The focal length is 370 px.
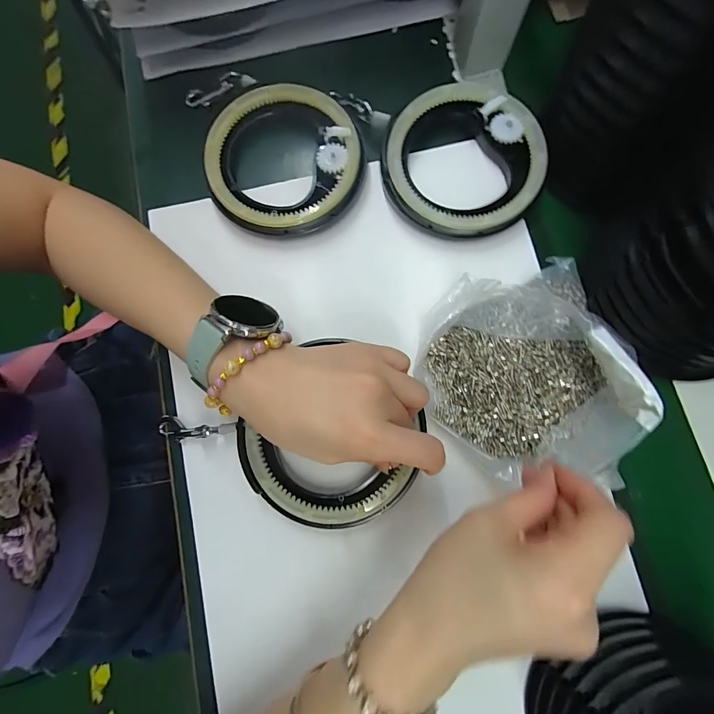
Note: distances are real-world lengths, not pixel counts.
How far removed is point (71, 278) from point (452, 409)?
0.901ft

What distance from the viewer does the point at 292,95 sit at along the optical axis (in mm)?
311

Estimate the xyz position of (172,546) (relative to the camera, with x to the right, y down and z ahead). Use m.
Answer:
(-0.181, 0.187, 0.364)

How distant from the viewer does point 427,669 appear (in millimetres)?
171

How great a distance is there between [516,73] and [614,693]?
0.52 m

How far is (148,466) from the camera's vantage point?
358mm

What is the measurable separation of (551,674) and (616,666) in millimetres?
43

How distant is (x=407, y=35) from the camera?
13.54 inches

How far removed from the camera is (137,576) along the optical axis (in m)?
0.35

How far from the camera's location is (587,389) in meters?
0.27

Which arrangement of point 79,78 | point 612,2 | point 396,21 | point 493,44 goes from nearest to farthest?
point 612,2 < point 493,44 < point 396,21 < point 79,78

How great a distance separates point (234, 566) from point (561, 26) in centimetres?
56.4

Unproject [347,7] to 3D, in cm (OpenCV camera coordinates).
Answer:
(-0.8, -29.1, 31.0)

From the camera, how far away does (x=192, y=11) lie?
0.29 metres

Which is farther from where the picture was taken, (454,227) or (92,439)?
(92,439)

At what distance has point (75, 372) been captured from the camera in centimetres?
37.0

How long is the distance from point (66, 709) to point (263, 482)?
47.70 inches

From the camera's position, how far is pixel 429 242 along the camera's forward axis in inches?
11.95

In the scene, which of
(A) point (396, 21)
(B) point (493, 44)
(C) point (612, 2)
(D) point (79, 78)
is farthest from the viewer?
(D) point (79, 78)

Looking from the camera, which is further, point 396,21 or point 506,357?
point 396,21

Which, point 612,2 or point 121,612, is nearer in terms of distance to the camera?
point 612,2

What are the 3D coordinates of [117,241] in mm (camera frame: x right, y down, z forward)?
(-160, -77, 249)

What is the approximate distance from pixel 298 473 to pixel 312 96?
30.5cm
